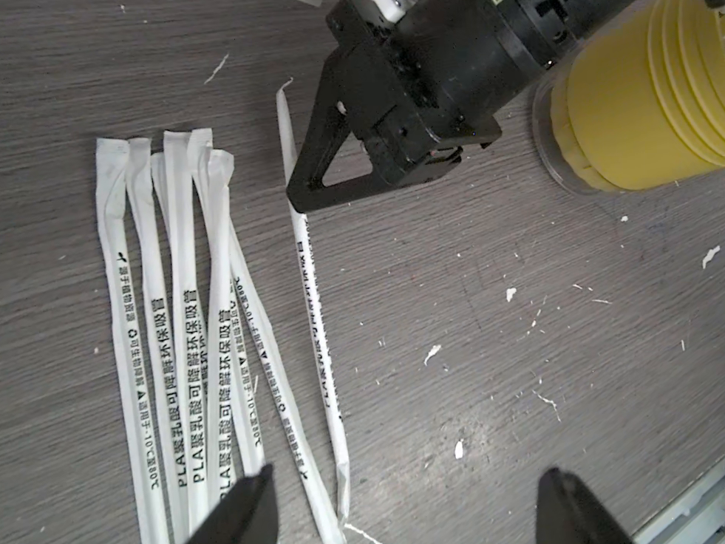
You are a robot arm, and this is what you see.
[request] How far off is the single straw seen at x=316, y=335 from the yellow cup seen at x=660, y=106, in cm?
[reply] Estimated: 23.7 cm.
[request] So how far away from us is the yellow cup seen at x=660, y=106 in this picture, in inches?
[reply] It's 10.7 in away.
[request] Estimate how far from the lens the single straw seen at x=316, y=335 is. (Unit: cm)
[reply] Roughly 30.0 cm from the viewpoint.
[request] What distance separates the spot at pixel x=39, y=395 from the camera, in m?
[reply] Maybe 0.251 m.
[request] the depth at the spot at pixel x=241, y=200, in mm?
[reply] It's 290 mm away.
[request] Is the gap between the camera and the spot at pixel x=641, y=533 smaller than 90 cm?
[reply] Yes.
